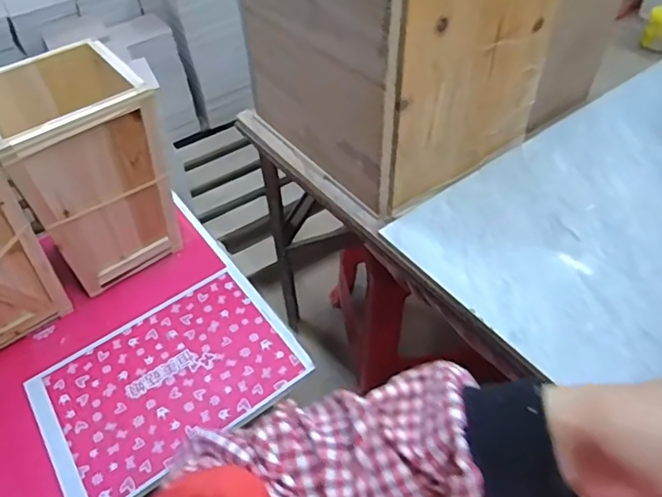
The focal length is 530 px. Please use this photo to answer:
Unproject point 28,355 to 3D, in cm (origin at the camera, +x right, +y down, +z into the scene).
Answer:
(-54.5, 18.9, 94.9)

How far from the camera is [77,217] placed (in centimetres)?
88.5

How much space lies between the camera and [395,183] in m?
0.726

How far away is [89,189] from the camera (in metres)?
0.894

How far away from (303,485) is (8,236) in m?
0.735

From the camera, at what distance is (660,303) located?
2.128 feet

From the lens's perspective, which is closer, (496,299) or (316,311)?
(496,299)

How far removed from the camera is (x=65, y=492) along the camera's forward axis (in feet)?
2.616

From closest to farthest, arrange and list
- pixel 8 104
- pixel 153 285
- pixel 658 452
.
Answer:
pixel 658 452, pixel 8 104, pixel 153 285

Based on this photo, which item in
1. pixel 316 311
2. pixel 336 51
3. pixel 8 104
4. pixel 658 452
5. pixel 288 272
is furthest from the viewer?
pixel 316 311

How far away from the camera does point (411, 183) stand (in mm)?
739

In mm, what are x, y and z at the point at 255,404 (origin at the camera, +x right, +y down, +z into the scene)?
(-125, 248, 877)

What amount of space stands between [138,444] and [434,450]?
682 millimetres

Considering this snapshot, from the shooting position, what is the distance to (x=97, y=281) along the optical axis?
1.015 metres

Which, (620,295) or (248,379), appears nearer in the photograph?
(620,295)

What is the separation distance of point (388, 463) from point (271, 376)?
624 millimetres

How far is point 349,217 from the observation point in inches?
30.87

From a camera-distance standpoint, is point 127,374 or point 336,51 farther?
point 127,374

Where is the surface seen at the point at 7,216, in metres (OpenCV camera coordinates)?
(-0.495, -0.050, 0.790)

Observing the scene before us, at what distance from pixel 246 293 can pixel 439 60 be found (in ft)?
1.886

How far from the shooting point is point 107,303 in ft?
3.350

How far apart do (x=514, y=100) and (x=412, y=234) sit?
0.855 feet

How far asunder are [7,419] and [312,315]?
2.709 feet
